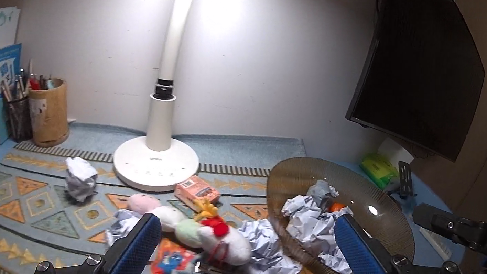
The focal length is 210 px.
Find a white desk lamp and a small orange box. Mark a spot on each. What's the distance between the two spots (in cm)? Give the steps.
White desk lamp: at (151, 163), depth ~ 34.0 cm
Small orange box: at (193, 189), depth ~ 31.1 cm
Gap across the image ~ 9.2 cm
Depth gap = 34.0 - 31.1 = 2.9 cm
Distance = sqrt(gap across the image**2 + depth gap**2) = sqrt(9.2**2 + 2.9**2) = 9.6 cm
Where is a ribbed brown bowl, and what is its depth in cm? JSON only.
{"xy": [291, 178], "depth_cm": 36.6}
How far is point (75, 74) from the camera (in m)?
0.317
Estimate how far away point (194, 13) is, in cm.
32.8
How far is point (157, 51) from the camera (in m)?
0.350
